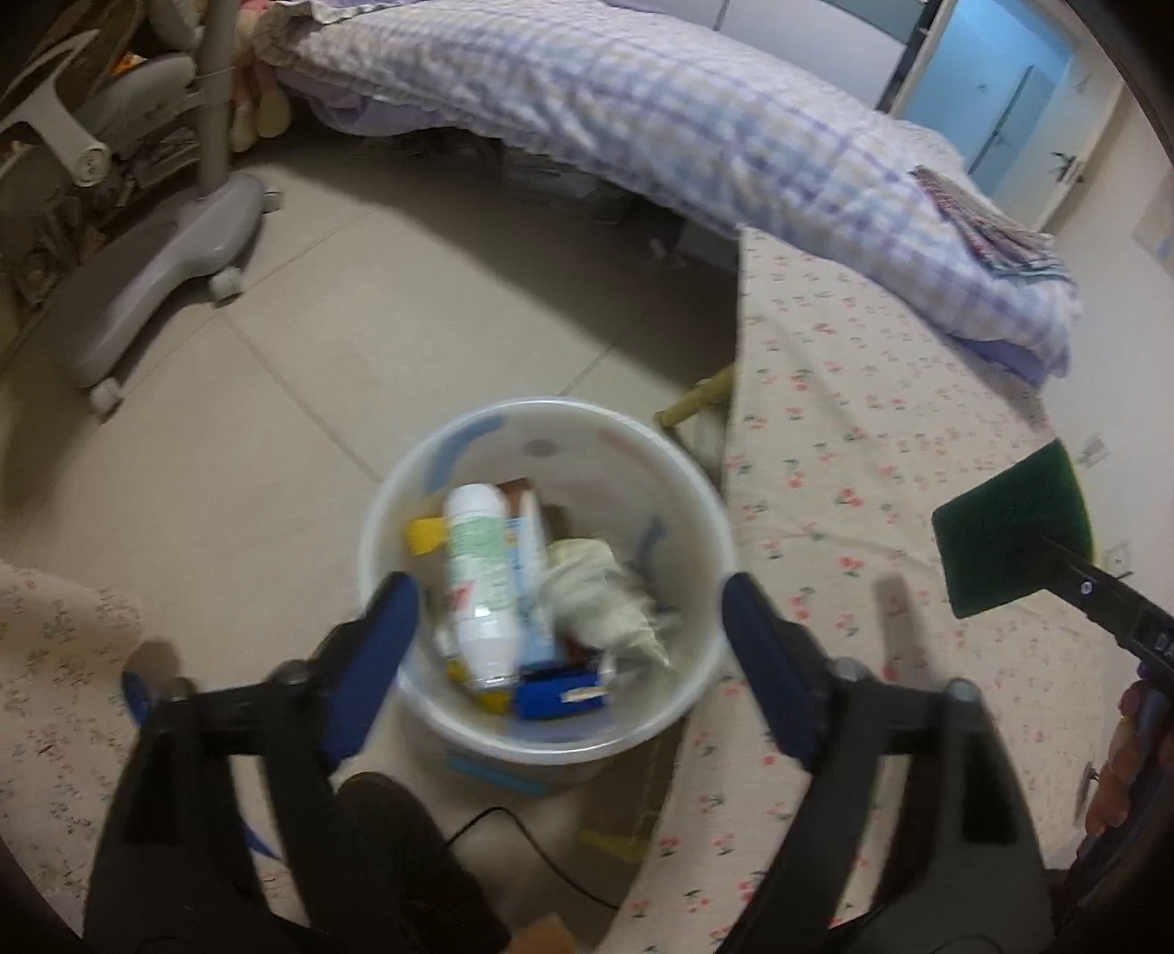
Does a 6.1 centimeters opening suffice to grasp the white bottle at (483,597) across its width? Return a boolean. True
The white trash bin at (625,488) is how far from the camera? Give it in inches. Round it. 11
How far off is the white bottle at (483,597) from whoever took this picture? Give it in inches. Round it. 9
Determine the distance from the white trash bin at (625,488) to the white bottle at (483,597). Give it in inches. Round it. 5
